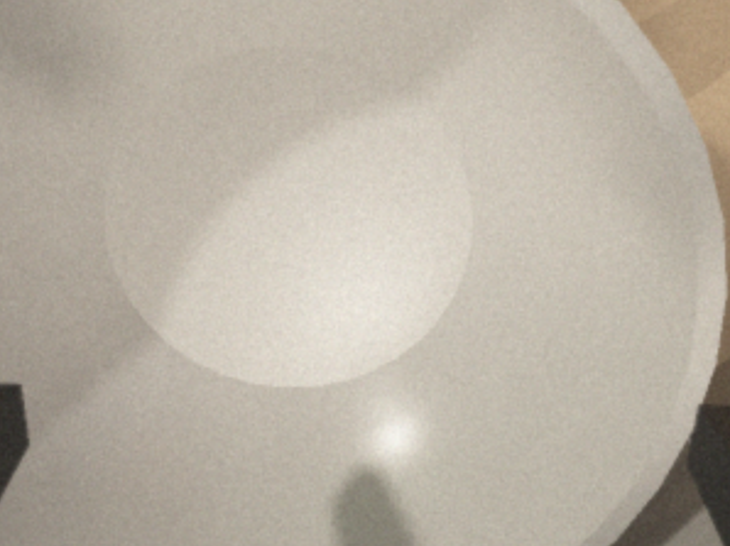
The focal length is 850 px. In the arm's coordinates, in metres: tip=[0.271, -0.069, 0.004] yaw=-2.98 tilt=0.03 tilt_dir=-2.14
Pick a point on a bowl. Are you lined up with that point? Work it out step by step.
Bowl: pixel (265, 248)
Spot straight below the gripper: (361, 239)
Gap right in the picture ≈ -0.013 m
Gap up in the picture ≈ -0.002 m
Picture right, in the arm's axes = (cos(yaw), sin(yaw)) = (cos(-2.98), sin(-2.98)) = (-0.987, -0.161)
Picture up, in the arm's axes = (-sin(yaw), cos(yaw)) = (0.161, -0.987)
Move = gap right · picture right + gap up · picture up = -0.013 · (-0.987, -0.161) + (-0.002) · (0.161, -0.987) = (0.013, 0.004) m
New position = tip + move = (0.271, -0.069) + (0.013, 0.004) = (0.284, -0.065) m
Distance to move = √(0.013² + 0.004²) = 0.014 m
Lined up (within 0.02 m)? 0.014 < 0.02, so yes
